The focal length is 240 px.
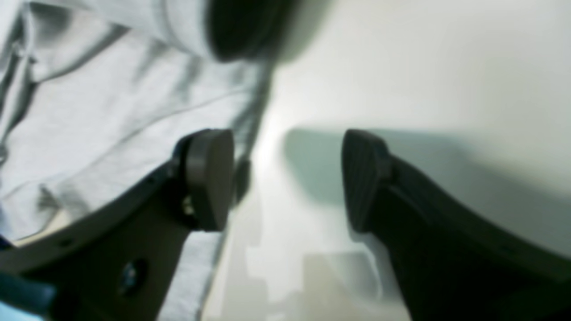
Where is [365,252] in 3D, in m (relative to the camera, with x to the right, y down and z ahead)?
(0.038, 0.045, 0.119)

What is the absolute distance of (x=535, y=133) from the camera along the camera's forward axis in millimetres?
85

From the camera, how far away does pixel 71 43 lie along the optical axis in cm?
19.4

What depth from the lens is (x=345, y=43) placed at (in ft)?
0.36

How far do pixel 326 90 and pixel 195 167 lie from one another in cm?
7.1

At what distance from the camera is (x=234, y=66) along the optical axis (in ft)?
0.45

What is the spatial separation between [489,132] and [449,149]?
0.01 m

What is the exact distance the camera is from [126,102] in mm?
178

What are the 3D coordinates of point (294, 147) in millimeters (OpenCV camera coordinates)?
(4, -7, 127)

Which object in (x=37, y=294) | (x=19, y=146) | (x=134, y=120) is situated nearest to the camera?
(x=37, y=294)

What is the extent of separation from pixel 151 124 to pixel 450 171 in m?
0.18

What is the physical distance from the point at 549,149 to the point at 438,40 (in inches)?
2.16

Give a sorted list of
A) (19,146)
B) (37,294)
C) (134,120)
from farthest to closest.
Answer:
(19,146)
(134,120)
(37,294)

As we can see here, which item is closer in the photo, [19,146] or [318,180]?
[318,180]

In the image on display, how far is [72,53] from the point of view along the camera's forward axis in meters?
0.20

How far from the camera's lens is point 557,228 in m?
0.09

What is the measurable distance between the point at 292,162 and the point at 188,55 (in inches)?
3.65

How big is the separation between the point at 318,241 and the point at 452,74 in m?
0.10

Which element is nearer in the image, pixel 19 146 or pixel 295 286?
pixel 295 286

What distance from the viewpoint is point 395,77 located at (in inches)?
4.04

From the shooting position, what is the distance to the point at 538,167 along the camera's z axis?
0.09m

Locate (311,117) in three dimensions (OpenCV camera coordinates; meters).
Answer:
(0.012, -0.022, 0.121)

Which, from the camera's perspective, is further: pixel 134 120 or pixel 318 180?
pixel 134 120
